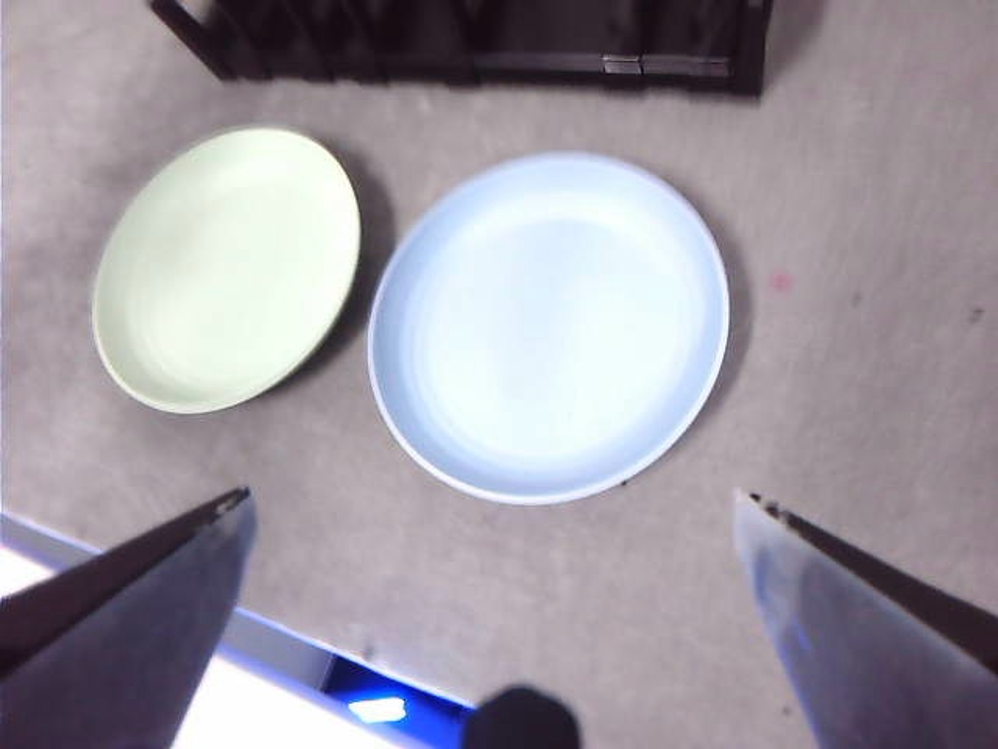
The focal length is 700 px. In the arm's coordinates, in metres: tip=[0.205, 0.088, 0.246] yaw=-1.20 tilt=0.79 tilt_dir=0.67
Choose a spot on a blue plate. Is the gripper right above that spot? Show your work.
Blue plate: pixel (551, 323)
Spot straight below the gripper: (640, 594)
Gap right in the picture ≈ -0.042 m
Gap up in the picture ≈ 0.147 m
Picture right, in the arm's axes = (cos(yaw), sin(yaw)) = (cos(-1.20), sin(-1.20)) = (0.362, -0.932)
Picture up, in the arm's axes = (-sin(yaw), cos(yaw)) = (0.932, 0.362)
Move = gap right × picture right + gap up × picture up = -0.042 × (0.362, -0.932) + 0.147 × (0.932, 0.362) = (0.122, 0.092) m
Goal = tip + move = (0.205, 0.088) + (0.122, 0.092) = (0.327, 0.180) m
Length of the move = √(0.122² + 0.092²) = 0.153 m
Lined up (within 0.02 m)? 0.153 ≥ 0.02, so no
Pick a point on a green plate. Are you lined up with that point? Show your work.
Green plate: pixel (228, 266)
Spot straight below the gripper: (640, 594)
Gap right in the picture ≈ -0.268 m
Gap up in the picture ≈ 0.217 m
Picture right, in the arm's axes = (cos(yaw), sin(yaw)) = (cos(-1.20), sin(-1.20)) = (0.362, -0.932)
Picture up, in the arm's axes = (-sin(yaw), cos(yaw)) = (0.932, 0.362)
Move = gap right × picture right + gap up × picture up = -0.268 × (0.362, -0.932) + 0.217 × (0.932, 0.362) = (0.105, 0.328) m
Goal = tip + move = (0.205, 0.088) + (0.105, 0.328) = (0.310, 0.416) m
Length of the move = √(0.105² + 0.328²) = 0.344 m
Lined up (within 0.02 m)? 0.344 ≥ 0.02, so no
